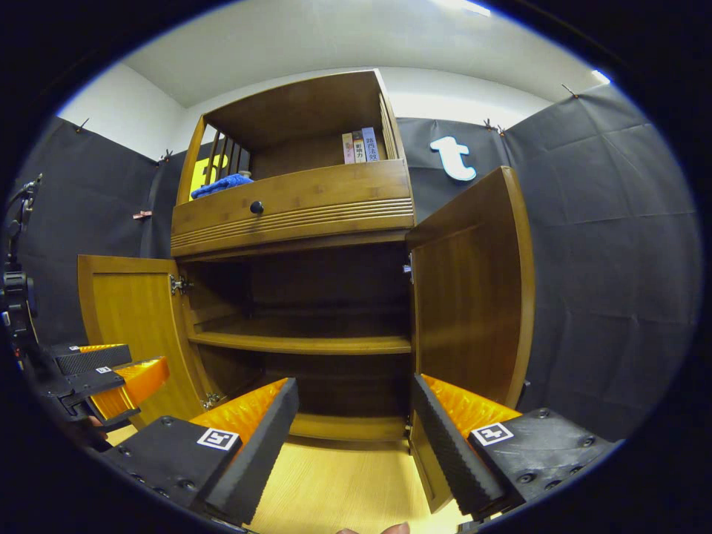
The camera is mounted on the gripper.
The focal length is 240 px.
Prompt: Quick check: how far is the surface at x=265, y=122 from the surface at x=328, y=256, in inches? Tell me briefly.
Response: Roughly 23.2 in.

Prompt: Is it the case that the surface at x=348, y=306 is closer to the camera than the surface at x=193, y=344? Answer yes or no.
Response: no

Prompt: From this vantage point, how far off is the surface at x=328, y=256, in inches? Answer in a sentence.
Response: It's roughly 31.3 in from the lens.

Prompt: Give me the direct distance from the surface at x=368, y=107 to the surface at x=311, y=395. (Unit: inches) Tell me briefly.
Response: Approximately 41.9 in.

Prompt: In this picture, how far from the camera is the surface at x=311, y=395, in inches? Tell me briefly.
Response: Depth: 25.2 in.

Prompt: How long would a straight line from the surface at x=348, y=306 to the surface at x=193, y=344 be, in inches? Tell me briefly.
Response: 19.7 in or so.

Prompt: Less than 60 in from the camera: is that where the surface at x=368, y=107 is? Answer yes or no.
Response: yes

